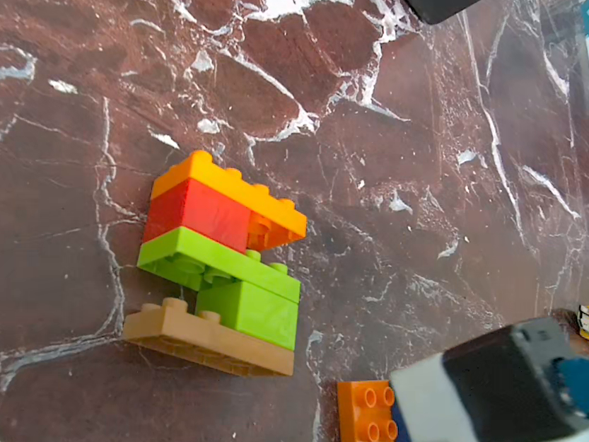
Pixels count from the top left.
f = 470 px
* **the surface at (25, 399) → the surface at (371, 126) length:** 26.8 centimetres.
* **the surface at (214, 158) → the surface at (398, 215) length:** 15.2 centimetres.
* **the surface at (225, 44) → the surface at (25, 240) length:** 14.9 centimetres.
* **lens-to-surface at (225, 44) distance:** 25.6 centimetres.
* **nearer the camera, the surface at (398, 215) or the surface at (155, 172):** The surface at (155, 172).
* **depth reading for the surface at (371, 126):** 34.2 centimetres.
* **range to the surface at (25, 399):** 14.1 centimetres.
